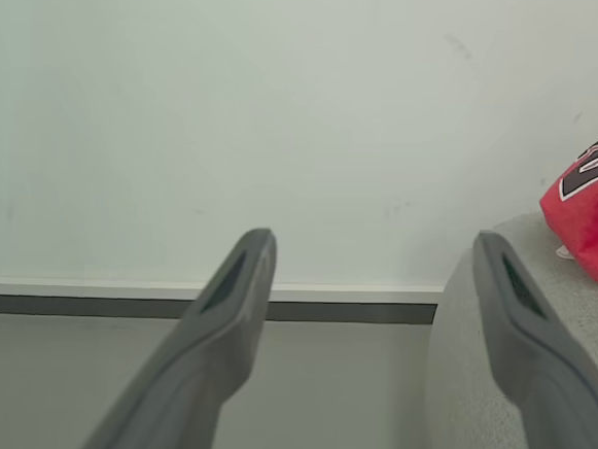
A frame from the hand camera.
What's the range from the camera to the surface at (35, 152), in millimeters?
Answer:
733 millimeters
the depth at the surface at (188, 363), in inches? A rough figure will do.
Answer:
3 inches
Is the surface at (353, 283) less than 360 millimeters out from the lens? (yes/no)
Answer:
No
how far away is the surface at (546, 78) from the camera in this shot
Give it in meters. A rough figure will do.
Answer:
0.57 meters
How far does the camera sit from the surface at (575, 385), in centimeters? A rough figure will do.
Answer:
7 centimeters
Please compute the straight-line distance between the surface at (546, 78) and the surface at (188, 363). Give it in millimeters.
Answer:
617 millimeters
